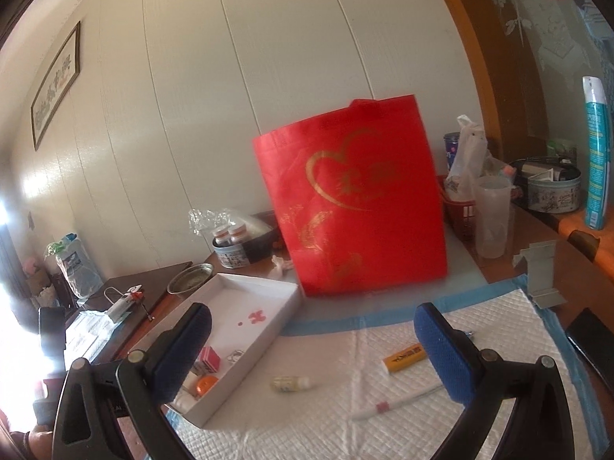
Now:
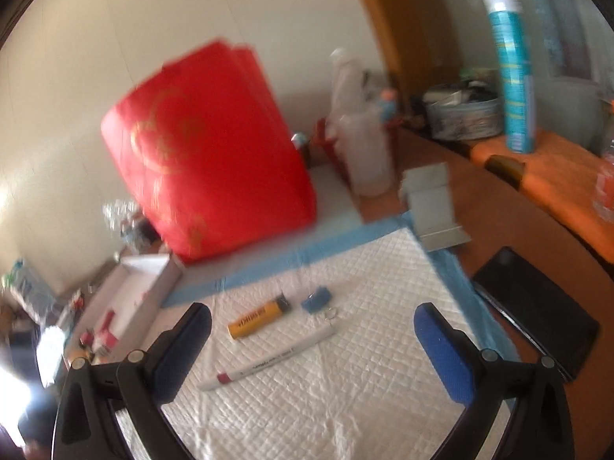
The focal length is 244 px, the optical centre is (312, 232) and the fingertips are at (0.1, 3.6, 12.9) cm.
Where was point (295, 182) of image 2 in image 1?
[440, 235]
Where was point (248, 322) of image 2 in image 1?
[405, 358]
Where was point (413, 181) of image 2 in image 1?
[531, 252]
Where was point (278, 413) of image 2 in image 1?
[436, 434]
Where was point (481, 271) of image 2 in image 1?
[572, 325]
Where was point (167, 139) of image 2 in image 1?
[354, 175]
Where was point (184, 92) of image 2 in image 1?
[380, 136]
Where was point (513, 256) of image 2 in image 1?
[592, 315]
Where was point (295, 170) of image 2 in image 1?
[440, 224]
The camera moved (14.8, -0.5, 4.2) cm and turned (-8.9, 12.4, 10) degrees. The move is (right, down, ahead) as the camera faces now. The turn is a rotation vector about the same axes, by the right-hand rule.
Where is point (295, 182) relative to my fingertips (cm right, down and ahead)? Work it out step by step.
In image 1: (440, 235)
Lens distortion: too large to triangulate
Depth by eye ≈ 33.0 cm
Right of the camera ≈ -2.4 cm
Down from the camera ≈ -7.0 cm
Offset = (right, down, depth) - fingertips = (-2.4, -7.0, 33.0) - (0.1, 3.6, 12.9) = (-2.5, -10.6, 20.1) cm
Between the fingers? no
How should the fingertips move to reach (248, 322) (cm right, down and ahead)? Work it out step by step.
In image 1: (405, 358)
Lens distortion: too large to triangulate
Depth by eye ≈ 25.1 cm
Right of the camera ≈ -7.2 cm
Down from the camera ≈ 10.0 cm
Offset = (right, down, depth) - fingertips = (-7.2, 10.0, 25.1) - (0.1, 3.6, 12.9) = (-7.3, 6.4, 12.2) cm
Between the fingers? no
